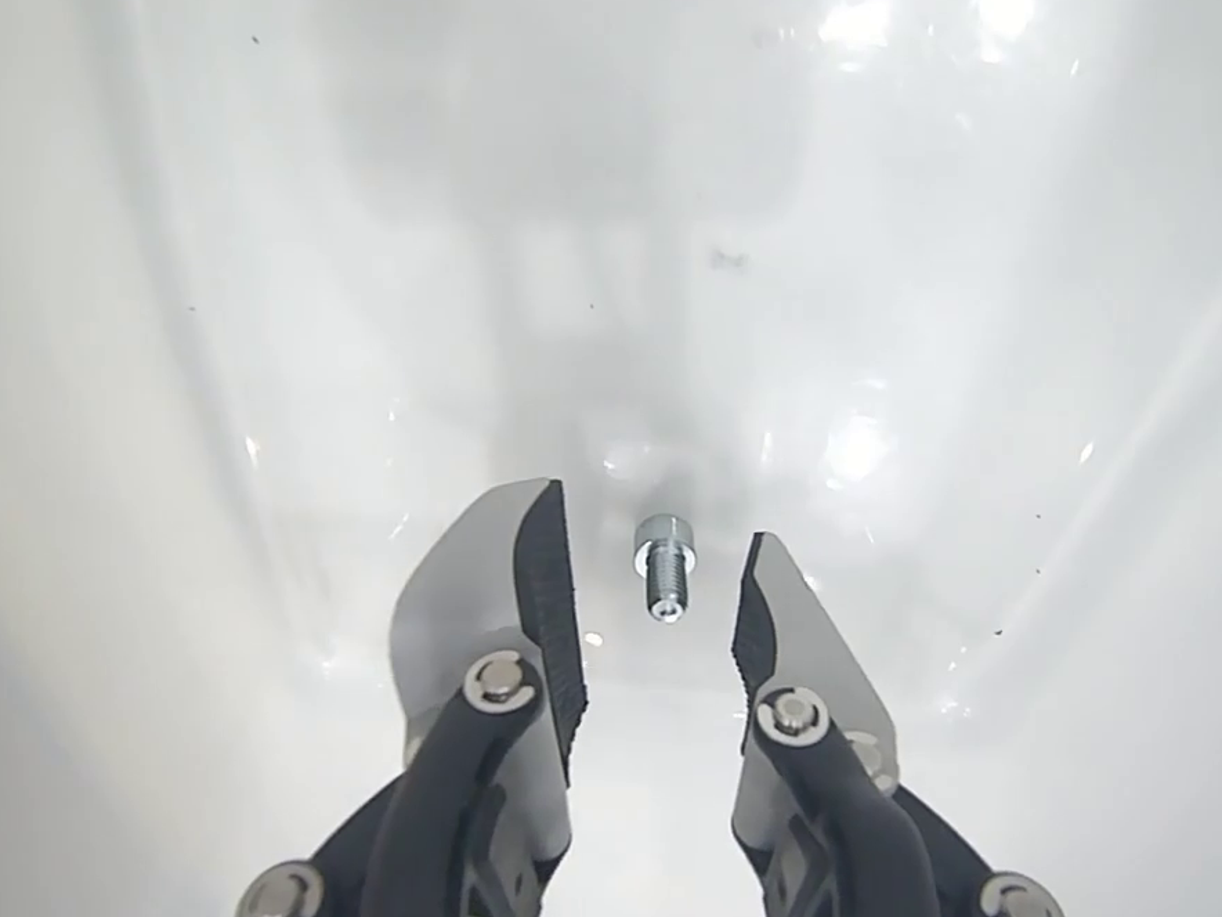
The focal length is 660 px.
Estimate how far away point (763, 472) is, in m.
0.127
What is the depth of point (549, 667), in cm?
10.1
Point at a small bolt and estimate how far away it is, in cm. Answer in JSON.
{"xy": [664, 567], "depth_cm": 12.8}
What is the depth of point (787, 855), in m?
0.081
